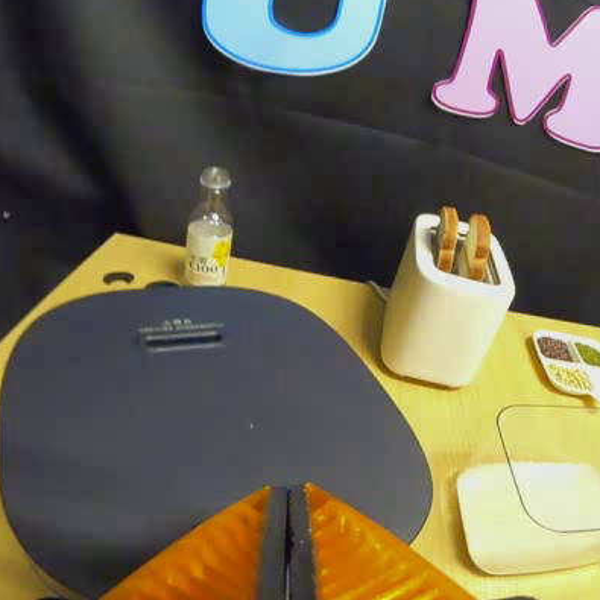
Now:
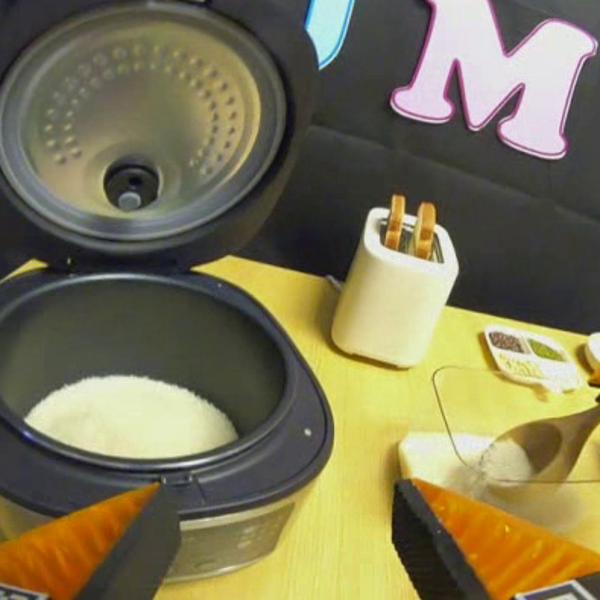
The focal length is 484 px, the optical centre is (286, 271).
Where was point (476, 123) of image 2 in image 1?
[521, 117]
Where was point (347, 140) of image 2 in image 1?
[387, 138]
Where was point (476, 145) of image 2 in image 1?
[521, 139]
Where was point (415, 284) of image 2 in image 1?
[470, 308]
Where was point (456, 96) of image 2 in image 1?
[500, 88]
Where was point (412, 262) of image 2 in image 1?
[467, 285]
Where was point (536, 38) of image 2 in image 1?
[582, 26]
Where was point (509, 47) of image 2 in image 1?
[554, 36]
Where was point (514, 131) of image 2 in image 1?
[560, 124]
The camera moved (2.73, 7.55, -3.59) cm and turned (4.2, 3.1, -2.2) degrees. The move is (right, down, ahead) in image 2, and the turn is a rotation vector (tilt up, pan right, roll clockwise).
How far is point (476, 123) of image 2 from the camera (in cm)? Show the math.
Same point in image 1: (521, 117)
Lens distortion: too large to triangulate
Estimated depth ≈ 79.2 cm
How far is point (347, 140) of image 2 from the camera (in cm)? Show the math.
Same point in image 1: (387, 138)
Lens distortion: too large to triangulate
Estimated depth ≈ 81.2 cm
